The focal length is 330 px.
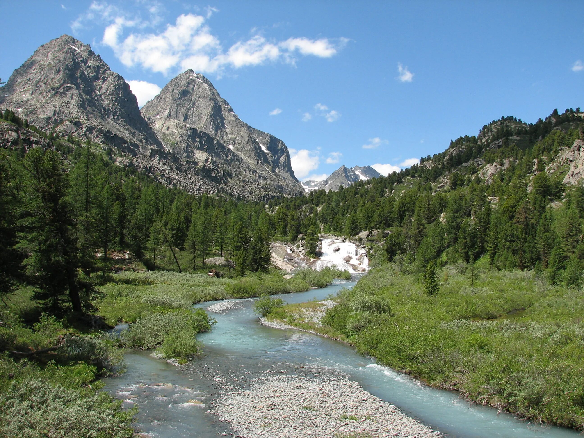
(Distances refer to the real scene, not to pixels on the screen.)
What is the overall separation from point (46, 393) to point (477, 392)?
18.5 metres

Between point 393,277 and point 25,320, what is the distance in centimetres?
5527

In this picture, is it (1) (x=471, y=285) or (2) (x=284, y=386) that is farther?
(1) (x=471, y=285)

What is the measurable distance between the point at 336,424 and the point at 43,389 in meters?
11.0

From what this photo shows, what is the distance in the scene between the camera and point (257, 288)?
56438 millimetres

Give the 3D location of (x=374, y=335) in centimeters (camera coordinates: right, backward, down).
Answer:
(617, -2478, 871)

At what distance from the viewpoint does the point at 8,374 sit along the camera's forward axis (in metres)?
11.8

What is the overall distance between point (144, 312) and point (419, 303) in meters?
27.9

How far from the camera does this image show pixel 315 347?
2630cm

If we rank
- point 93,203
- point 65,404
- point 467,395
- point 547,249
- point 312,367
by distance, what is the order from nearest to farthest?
point 65,404, point 467,395, point 312,367, point 93,203, point 547,249

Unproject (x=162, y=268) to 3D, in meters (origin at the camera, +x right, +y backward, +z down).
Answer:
(-27.31, -70.12, 10.48)

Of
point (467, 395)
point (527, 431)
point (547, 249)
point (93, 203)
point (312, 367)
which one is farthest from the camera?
point (547, 249)

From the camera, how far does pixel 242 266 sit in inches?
2803

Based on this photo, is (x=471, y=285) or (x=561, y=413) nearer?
(x=561, y=413)

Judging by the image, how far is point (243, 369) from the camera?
20516 mm

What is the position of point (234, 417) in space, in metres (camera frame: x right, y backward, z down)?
(-2.45, -14.27, 8.54)

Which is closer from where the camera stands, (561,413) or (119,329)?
(561,413)

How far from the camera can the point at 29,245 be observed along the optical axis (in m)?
23.1

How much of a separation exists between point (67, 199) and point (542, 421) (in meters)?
33.8

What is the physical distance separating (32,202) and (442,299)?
1518 inches

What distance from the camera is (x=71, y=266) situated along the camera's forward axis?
24250 mm

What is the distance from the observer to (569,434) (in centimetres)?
1327

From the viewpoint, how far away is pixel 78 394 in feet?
39.6
